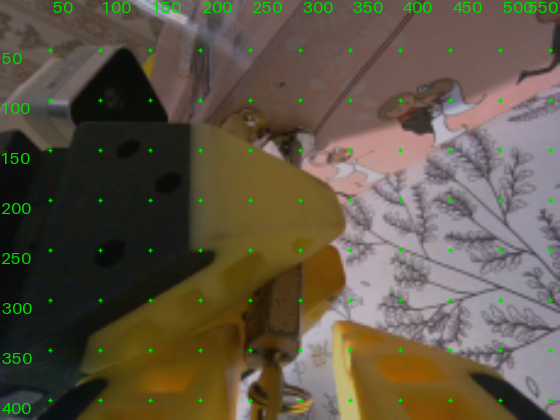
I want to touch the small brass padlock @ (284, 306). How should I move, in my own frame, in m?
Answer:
left: 0.001 meters, up: 0.020 meters, back: 0.010 meters
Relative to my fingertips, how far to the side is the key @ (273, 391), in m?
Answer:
left: 0.003 meters
